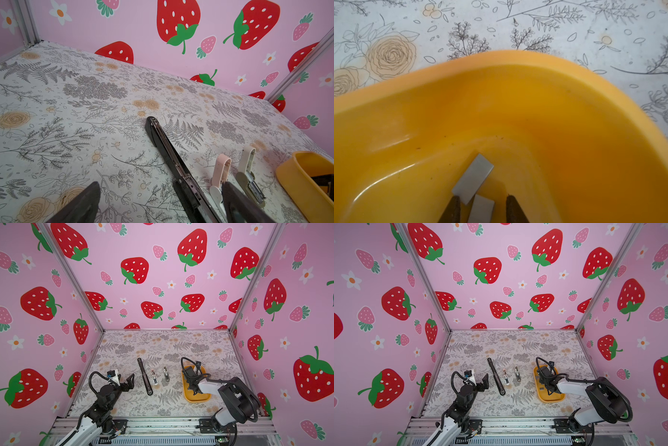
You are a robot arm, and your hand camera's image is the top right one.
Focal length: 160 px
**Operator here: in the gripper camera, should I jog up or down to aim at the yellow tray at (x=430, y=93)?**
Up, in the image.

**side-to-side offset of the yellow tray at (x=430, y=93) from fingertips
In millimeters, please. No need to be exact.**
Probably 17 millimetres left.

